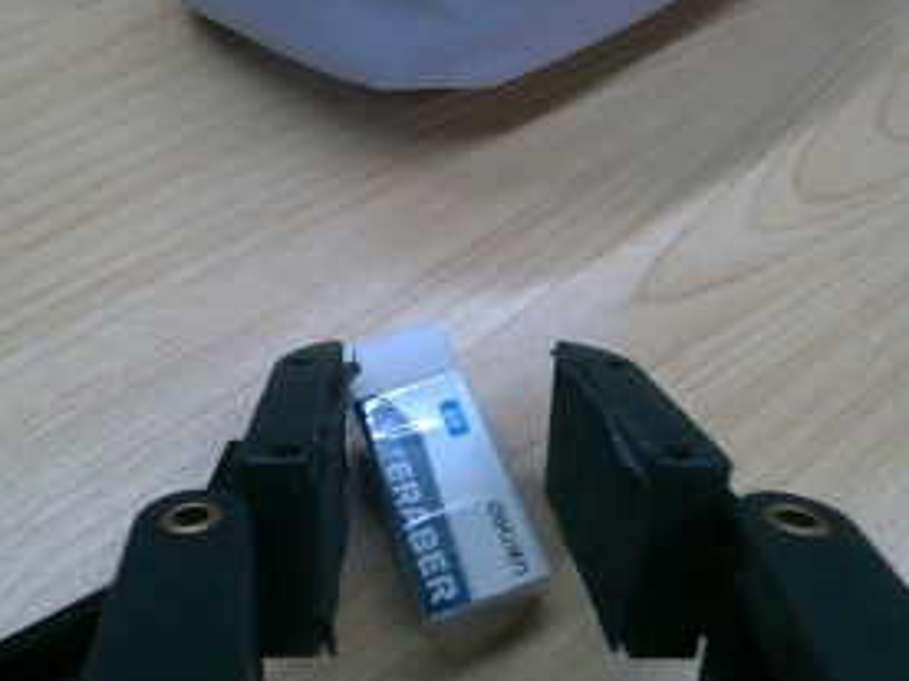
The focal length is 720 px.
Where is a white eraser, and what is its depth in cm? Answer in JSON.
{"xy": [462, 534], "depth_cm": 9.0}
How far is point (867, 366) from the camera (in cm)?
12.2
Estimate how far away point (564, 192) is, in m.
0.142
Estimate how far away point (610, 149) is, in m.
0.148
